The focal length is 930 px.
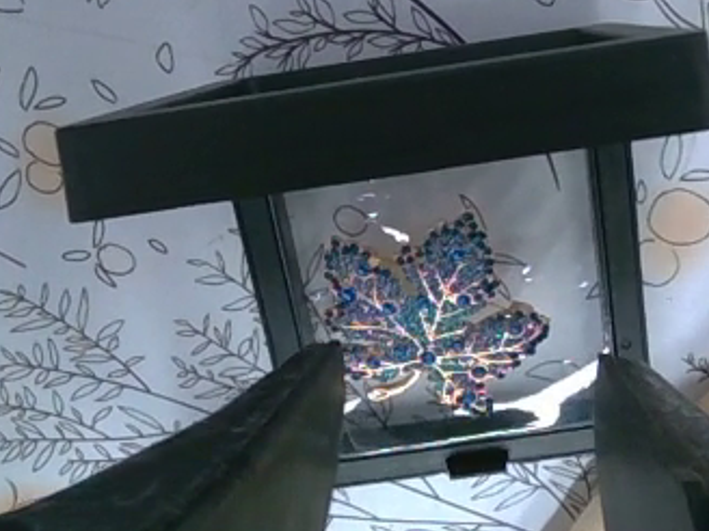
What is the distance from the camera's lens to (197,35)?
16.5 centimetres

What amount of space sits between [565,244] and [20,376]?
11.0cm

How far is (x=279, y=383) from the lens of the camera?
0.420 ft

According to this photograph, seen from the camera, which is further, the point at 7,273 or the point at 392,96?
the point at 7,273

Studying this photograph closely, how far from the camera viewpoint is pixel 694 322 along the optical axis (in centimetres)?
17.4

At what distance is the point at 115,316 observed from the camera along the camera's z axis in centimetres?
18.6

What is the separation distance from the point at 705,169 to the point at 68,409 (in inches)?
5.22

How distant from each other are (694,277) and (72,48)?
12.0cm

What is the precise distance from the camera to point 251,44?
0.165 meters

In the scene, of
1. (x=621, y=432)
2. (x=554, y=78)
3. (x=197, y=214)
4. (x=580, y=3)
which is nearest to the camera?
(x=554, y=78)

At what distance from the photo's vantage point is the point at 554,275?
0.172m

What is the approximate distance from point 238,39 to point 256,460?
0.088 meters

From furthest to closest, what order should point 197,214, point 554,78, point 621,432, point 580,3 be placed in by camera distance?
point 197,214, point 580,3, point 621,432, point 554,78

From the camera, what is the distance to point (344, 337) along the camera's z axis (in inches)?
6.97

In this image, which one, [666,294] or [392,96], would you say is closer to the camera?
[392,96]

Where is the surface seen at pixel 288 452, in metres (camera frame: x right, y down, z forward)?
(-0.008, 0.023, 0.117)

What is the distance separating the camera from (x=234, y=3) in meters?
0.163

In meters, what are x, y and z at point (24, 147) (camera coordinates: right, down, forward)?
(-0.059, -0.021, 0.176)

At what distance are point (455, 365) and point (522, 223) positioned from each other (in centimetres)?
3.0

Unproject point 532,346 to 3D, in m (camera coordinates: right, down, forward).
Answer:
(0.034, 0.016, 0.175)

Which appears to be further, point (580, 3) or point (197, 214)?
point (197, 214)

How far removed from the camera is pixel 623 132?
0.301ft

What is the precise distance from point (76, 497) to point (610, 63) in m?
0.066
